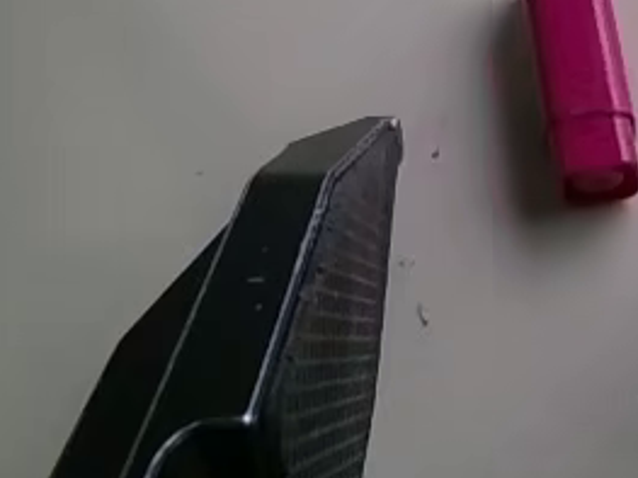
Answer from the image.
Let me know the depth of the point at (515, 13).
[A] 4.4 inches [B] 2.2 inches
[A] 4.4 inches

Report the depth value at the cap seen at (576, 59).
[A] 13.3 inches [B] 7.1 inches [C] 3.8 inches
[C] 3.8 inches

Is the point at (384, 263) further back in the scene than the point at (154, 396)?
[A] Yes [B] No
[A] Yes

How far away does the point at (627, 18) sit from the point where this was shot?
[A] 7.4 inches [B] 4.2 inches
[B] 4.2 inches

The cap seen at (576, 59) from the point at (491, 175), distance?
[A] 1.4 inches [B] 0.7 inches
[B] 0.7 inches

